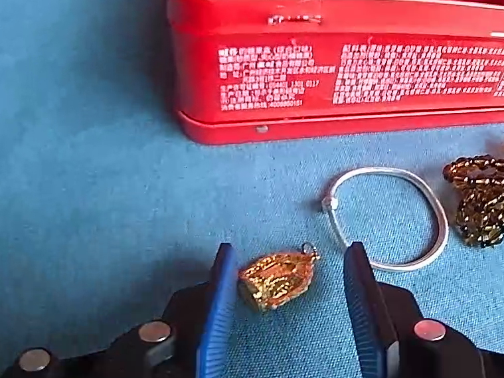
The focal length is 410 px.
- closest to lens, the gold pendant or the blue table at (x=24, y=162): The gold pendant.
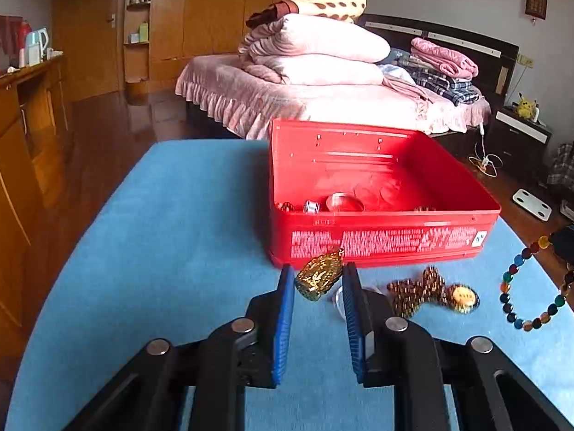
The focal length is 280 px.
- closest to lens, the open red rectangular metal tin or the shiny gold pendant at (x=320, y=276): The shiny gold pendant.
